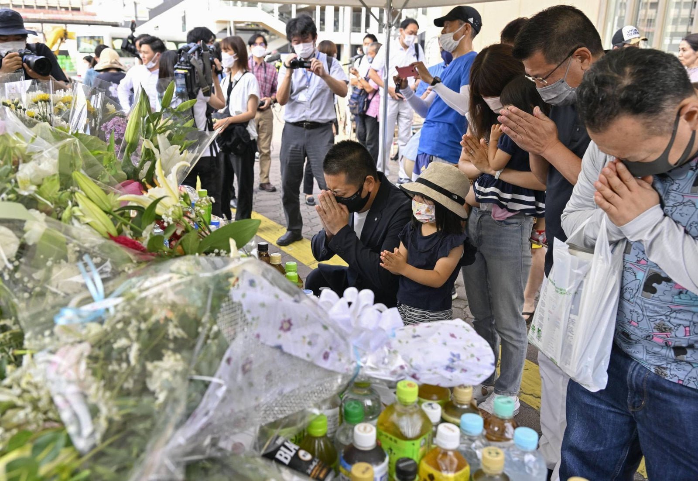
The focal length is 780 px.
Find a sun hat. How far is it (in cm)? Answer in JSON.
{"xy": [442, 187], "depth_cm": 312.6}
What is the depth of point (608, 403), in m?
2.63
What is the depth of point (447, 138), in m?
4.13
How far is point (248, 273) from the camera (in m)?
2.12
